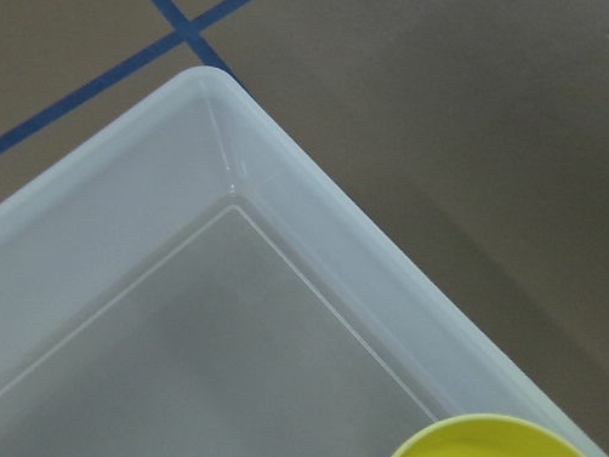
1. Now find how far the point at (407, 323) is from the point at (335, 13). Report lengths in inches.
About 8.2 inches.
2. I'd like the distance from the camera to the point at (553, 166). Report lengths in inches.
Close to 12.5 inches.
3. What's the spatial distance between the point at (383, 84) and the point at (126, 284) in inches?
Estimated: 7.3 inches.
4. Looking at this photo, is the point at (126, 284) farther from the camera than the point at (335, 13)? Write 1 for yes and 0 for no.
0
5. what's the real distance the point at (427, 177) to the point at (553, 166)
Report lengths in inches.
About 2.9 inches apart.
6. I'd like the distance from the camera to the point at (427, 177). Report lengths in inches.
The depth is 12.5 inches.
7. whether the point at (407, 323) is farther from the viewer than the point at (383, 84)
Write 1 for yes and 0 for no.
0
